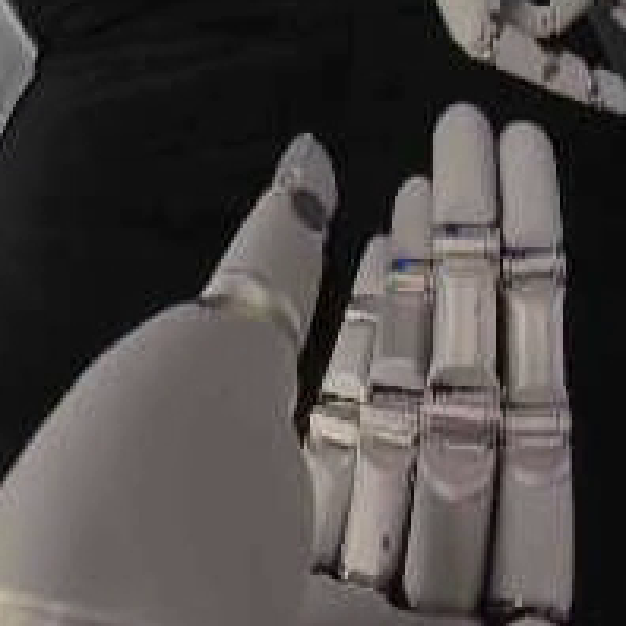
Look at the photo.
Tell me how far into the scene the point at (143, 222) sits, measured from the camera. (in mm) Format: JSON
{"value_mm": 935}
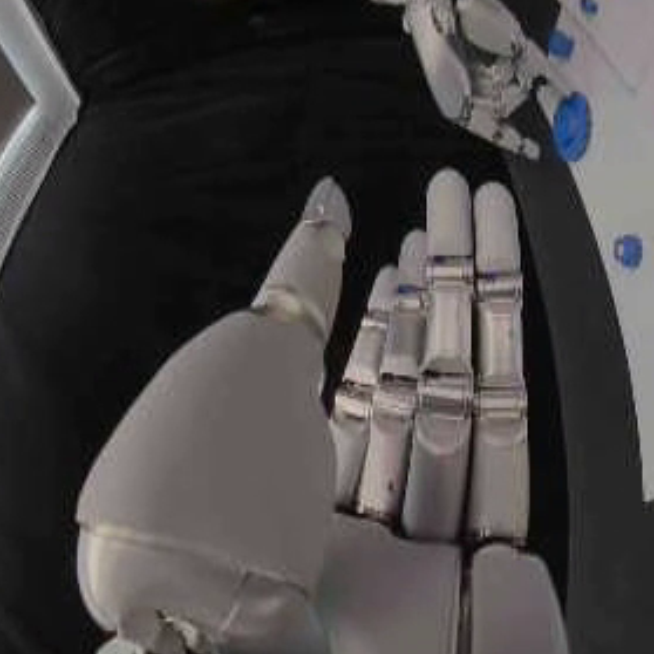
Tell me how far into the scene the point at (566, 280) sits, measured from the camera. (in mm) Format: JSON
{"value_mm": 326}
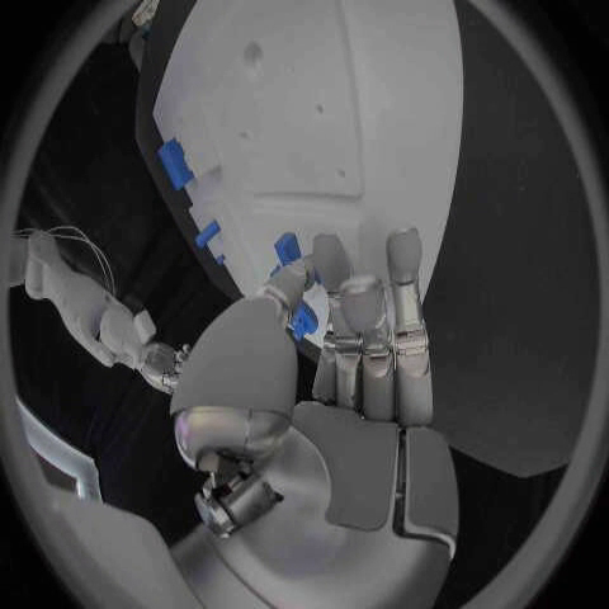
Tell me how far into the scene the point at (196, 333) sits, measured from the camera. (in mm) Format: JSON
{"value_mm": 991}
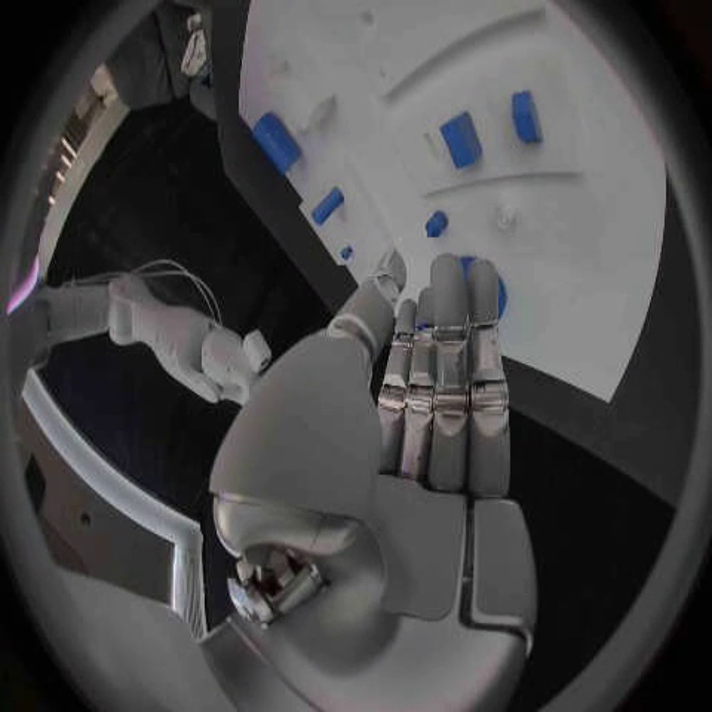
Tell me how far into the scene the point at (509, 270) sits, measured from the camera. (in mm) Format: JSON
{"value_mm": 141}
